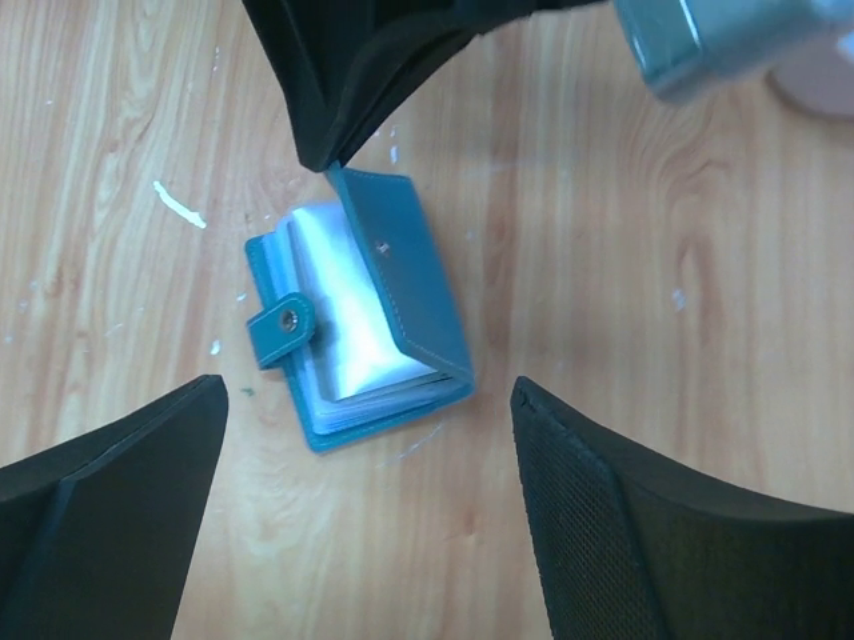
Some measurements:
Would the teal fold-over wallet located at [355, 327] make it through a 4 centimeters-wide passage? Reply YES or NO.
NO
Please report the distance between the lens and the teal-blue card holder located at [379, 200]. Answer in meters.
Its depth is about 0.225 meters.
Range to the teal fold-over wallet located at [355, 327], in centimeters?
Looks like 22.8 centimeters.
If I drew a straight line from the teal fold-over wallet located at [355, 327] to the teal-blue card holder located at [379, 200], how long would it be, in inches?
About 2.0 inches.
